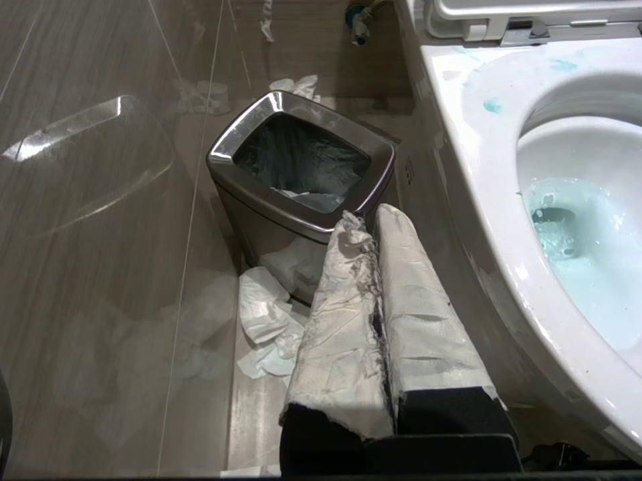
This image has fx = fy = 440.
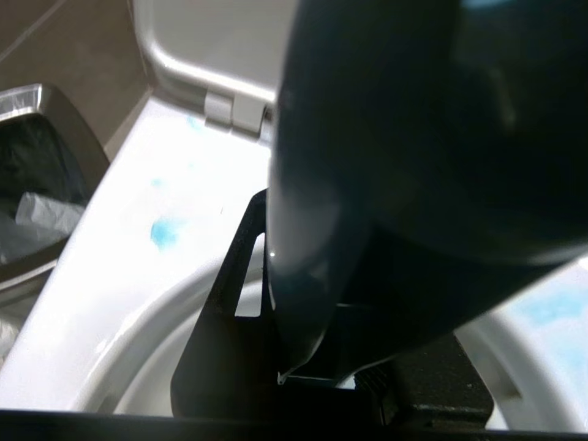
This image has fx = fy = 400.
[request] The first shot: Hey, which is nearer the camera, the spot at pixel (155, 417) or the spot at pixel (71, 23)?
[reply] spot at pixel (71, 23)
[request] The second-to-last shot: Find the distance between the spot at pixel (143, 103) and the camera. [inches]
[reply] 18.5
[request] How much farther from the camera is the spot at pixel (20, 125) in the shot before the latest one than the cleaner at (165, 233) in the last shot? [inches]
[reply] 1.9
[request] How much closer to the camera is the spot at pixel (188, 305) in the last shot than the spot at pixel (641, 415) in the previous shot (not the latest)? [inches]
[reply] 2.7
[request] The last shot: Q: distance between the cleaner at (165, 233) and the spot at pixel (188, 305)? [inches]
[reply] 1.9
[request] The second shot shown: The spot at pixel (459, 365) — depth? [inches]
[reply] 3.1
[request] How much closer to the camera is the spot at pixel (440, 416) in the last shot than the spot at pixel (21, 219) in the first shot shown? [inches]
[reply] 8.1
